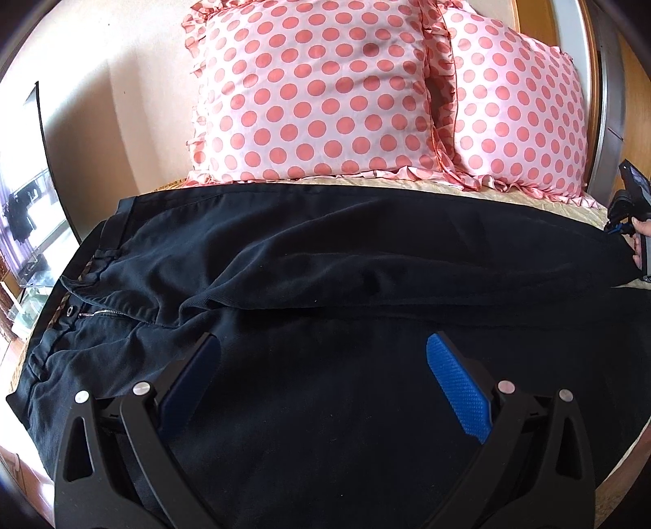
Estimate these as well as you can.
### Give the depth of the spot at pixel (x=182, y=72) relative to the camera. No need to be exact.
Approximately 14 in.

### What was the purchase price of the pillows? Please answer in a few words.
The photo cannot show that.

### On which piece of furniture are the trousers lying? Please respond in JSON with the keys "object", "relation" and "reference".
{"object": "trousers", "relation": "on", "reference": "bed"}

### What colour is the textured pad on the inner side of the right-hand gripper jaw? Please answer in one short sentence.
The pad is blue.

